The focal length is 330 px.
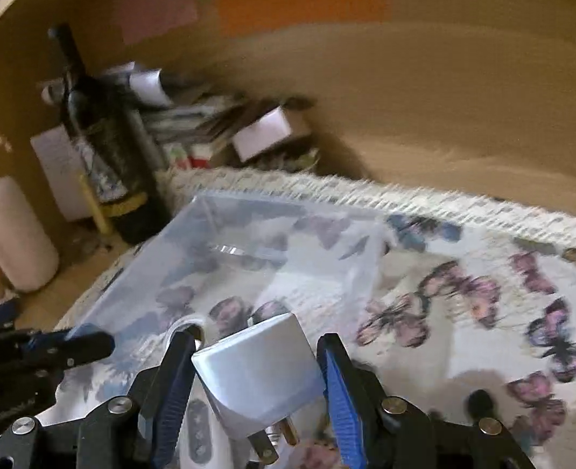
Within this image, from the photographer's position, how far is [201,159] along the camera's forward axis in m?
0.376

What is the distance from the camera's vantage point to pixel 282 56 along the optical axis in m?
0.370

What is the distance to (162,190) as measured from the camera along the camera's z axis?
0.400 meters

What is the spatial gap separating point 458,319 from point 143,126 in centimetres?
37.2

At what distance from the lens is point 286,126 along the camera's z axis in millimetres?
353

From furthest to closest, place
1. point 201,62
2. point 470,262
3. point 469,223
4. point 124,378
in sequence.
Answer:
point 201,62, point 469,223, point 470,262, point 124,378

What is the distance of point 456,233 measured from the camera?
0.306 meters

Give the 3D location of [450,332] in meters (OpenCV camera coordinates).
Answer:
(0.124, 0.071, 0.222)

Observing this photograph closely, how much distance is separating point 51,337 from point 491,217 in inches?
15.62

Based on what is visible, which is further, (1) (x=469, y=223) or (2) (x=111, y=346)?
(1) (x=469, y=223)

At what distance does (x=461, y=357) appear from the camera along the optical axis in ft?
0.673

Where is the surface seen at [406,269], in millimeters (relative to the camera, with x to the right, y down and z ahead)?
(106, 29, 281)

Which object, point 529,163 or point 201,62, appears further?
point 201,62

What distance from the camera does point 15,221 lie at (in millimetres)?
307

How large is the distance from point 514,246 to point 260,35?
37.0 centimetres

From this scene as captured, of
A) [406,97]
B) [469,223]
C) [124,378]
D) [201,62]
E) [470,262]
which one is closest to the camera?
[124,378]

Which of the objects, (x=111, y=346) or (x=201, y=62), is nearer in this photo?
(x=111, y=346)

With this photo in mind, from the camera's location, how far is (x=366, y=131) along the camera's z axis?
39.2 cm

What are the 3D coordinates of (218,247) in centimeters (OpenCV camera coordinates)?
(-6.9, 1.3, 32.6)

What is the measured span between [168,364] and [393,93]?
1.204 ft

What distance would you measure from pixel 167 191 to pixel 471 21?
1.369ft

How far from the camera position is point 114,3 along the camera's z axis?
371 millimetres

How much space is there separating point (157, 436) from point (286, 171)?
0.329m
